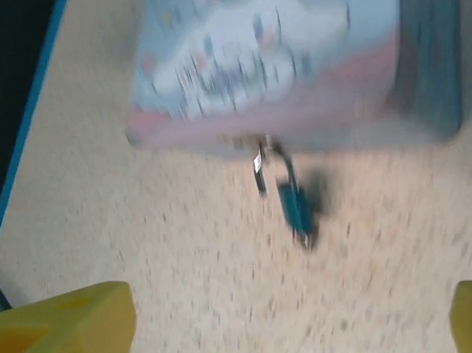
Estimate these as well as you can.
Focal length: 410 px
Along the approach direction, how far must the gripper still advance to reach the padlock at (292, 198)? Roughly 118 mm.
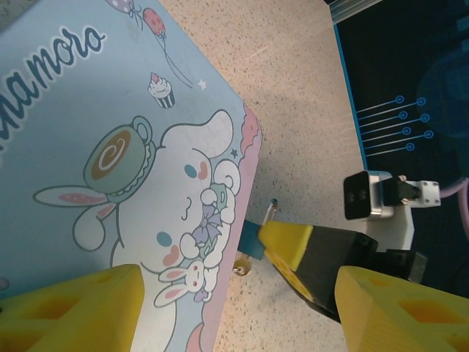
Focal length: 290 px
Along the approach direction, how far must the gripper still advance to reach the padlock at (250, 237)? Roughly 105 mm.
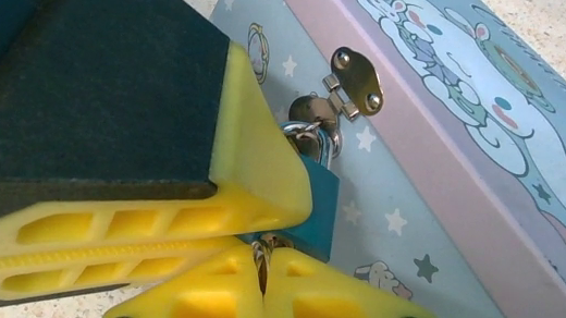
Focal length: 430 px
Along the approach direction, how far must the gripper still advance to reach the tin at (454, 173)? Roughly 18 mm.
